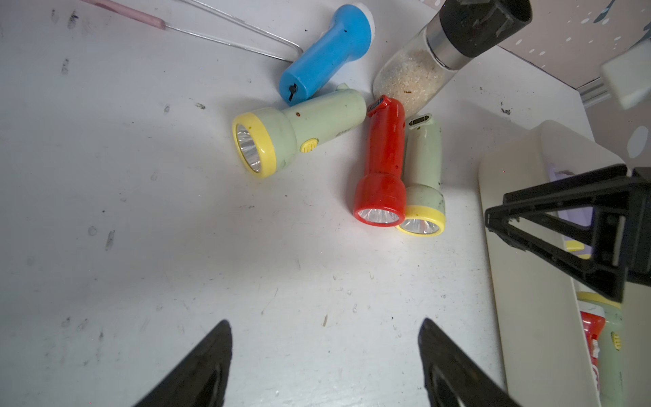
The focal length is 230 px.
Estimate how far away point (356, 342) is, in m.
0.192
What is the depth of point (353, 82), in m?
0.260
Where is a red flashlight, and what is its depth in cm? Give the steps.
Location: (381, 166)
Endpoints: (378, 226), (391, 98)
Size in the image = √((391 - 378)² + (226 - 98)²) = 129 px
True size ≈ 12.1 cm
Depth = focal length · true size / size in the image = 230 · 12.1 / 129 = 21.6 cm
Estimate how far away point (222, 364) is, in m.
0.086
